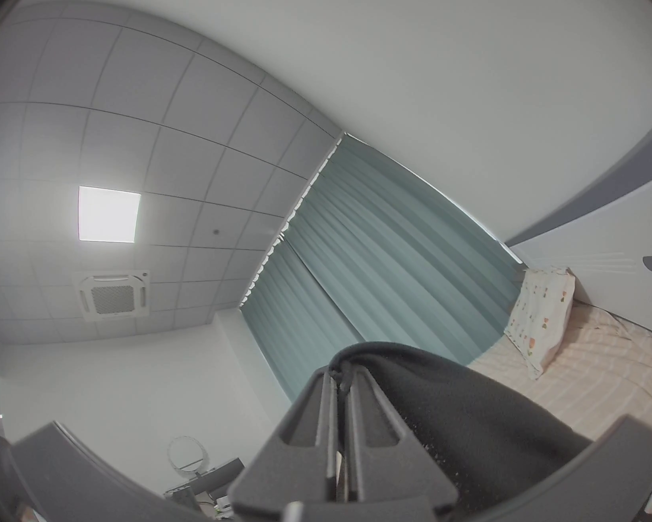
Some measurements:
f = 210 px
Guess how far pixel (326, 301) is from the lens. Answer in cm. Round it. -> 240 cm
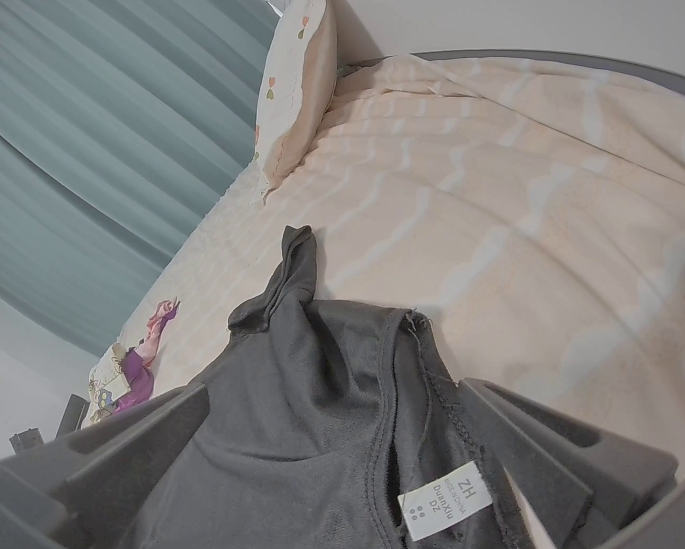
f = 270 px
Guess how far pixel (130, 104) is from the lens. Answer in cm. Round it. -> 103 cm
